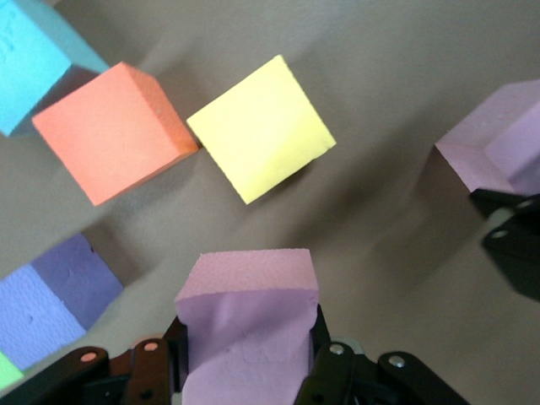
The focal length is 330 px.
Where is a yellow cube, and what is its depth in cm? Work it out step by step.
Pixel: (261, 130)
Edge pixels: (217, 162), (307, 99)
Size in pixels = sqrt((307 - 217)^2 + (162 - 99)^2) = 110 px
Actual size ≈ 6.2 cm
Distance from the camera = focal length * actual size / size in pixels = 330 * 6.2 / 110 = 18.6 cm
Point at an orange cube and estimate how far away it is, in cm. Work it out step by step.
Pixel: (116, 132)
Edge pixels: (84, 85), (144, 180)
Size in pixels = sqrt((144 - 84)^2 + (180 - 85)^2) = 112 px
Actual size ≈ 6.0 cm
Distance from the camera = focal length * actual size / size in pixels = 330 * 6.0 / 112 = 17.7 cm
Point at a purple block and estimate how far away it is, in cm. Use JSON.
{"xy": [492, 149], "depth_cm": 19.3}
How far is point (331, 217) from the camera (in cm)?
26.0
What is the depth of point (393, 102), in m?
0.239
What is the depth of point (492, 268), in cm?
27.2
